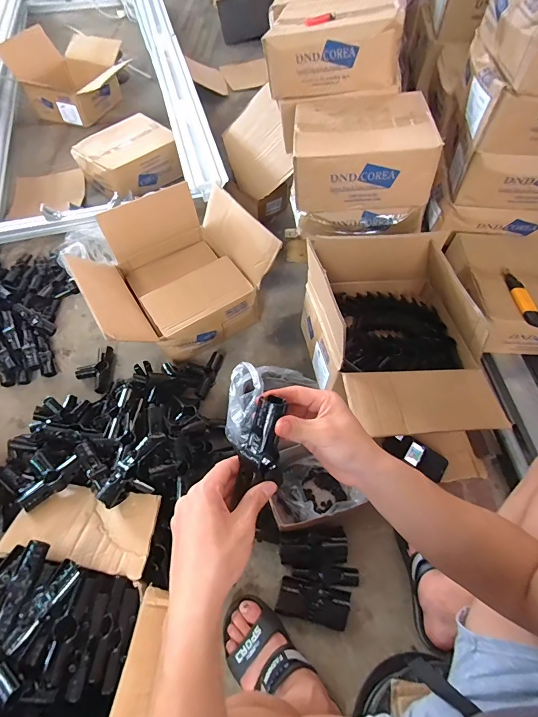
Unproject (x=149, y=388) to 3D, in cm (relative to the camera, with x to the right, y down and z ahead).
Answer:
(-28.3, 7.1, 85.8)

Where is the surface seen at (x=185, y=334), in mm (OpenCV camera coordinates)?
(-209, -60, 911)

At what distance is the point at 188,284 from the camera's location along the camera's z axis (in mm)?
975

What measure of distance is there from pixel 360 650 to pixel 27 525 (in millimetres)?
648

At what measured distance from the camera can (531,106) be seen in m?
0.713

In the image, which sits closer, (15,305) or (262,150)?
(15,305)

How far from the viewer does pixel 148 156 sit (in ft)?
4.362

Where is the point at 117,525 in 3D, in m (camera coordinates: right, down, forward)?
(-0.276, 0.306, 0.661)

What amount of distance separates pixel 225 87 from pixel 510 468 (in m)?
2.243

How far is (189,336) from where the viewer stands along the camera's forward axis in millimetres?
919

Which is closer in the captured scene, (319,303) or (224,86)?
(319,303)

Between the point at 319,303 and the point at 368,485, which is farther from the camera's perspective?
the point at 319,303

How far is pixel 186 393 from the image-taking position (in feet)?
3.026

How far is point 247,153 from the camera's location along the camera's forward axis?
4.295 feet

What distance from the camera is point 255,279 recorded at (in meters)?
0.982

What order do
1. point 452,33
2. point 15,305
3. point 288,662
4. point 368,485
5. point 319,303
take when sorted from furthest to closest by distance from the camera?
point 452,33 → point 15,305 → point 319,303 → point 288,662 → point 368,485

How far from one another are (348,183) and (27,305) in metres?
0.944

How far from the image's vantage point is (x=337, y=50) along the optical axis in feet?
2.966

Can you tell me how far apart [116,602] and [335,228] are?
3.037 feet

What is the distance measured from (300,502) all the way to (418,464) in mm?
294

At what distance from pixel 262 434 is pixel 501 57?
3.024 ft

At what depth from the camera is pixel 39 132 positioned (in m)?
1.699

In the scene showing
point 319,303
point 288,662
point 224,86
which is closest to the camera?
point 288,662
